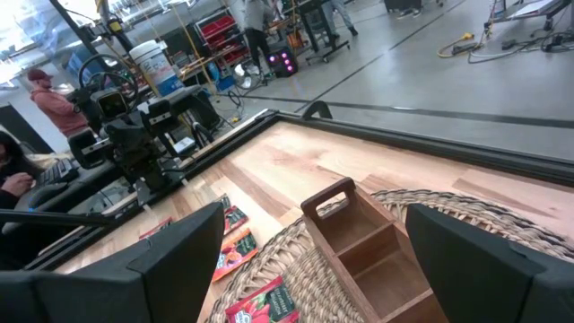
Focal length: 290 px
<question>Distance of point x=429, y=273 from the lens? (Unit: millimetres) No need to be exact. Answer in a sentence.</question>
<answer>It's 93 mm away.</answer>
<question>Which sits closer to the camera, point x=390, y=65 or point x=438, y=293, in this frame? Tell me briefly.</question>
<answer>Should be point x=438, y=293.</answer>
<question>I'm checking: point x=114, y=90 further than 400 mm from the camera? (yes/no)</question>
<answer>Yes.</answer>
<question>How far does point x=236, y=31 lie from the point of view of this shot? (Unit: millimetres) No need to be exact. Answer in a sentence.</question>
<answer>Its depth is about 4258 mm.</answer>
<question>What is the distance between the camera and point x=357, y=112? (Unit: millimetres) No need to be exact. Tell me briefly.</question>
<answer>Roughly 2733 mm from the viewpoint.</answer>
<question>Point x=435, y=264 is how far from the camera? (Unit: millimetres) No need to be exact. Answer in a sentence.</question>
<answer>Its depth is about 89 mm.</answer>
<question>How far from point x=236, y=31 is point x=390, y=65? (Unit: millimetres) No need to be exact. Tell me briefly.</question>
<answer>2276 mm</answer>
